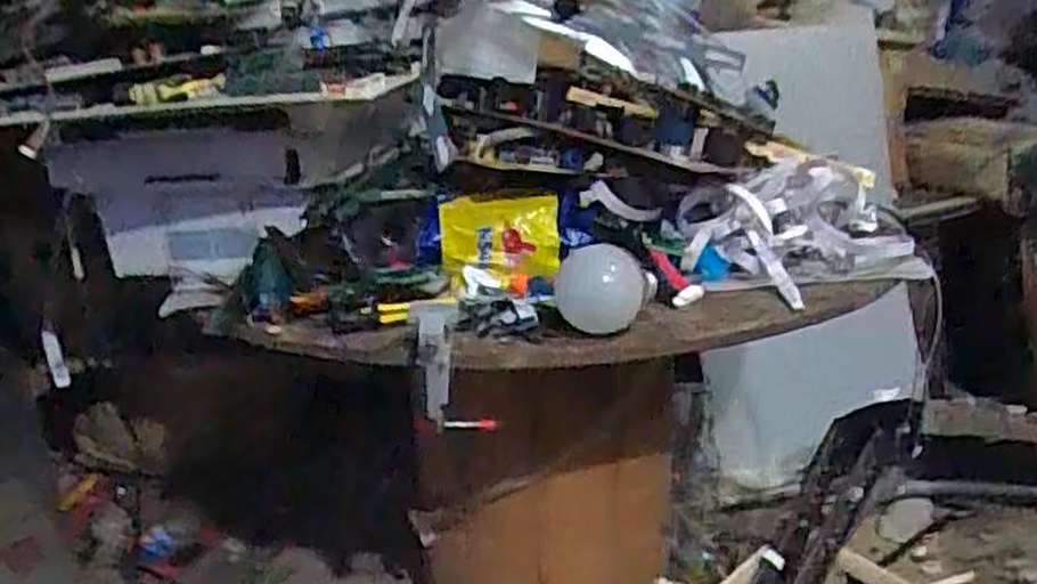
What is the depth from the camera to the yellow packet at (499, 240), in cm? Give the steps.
Edge pixels: (439, 235), (559, 235)
Real size across the view ≈ 10.0 cm
Size in pixels = 559 - 439 = 120 px
Focal length ≈ 900 px
Distance = focal length · real size / size in pixels = 900 · 10.0 / 120 = 75.0 cm
